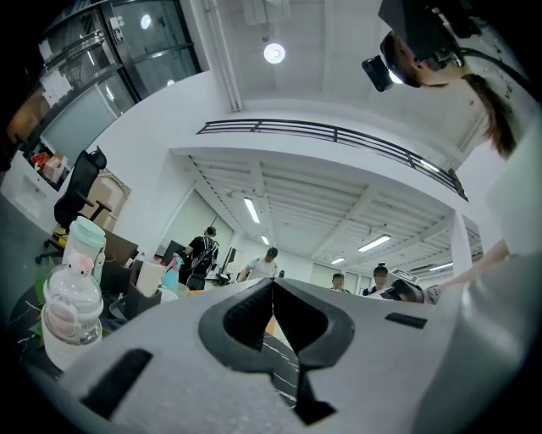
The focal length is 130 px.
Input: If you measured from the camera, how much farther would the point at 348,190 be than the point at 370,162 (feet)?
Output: 2.1ft
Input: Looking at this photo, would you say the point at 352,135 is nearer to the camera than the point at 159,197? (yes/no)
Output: yes
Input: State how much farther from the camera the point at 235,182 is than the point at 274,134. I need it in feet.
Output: 4.2ft
